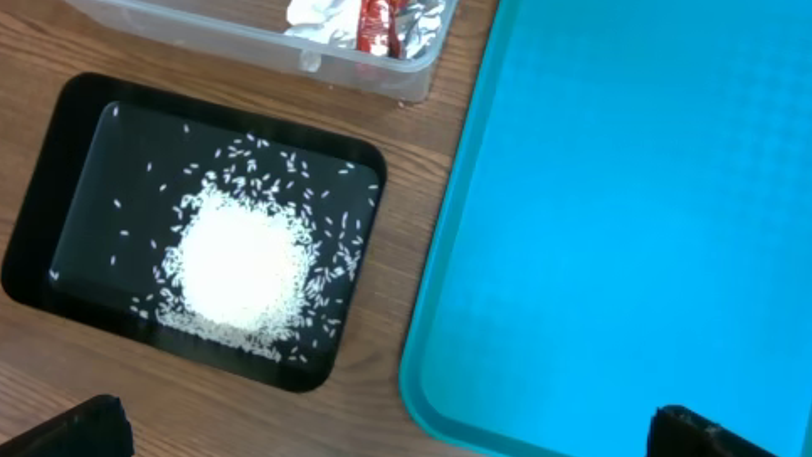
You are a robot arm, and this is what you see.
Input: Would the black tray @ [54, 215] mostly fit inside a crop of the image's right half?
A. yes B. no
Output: B.
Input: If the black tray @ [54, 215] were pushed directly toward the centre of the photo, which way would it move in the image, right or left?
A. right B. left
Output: A.
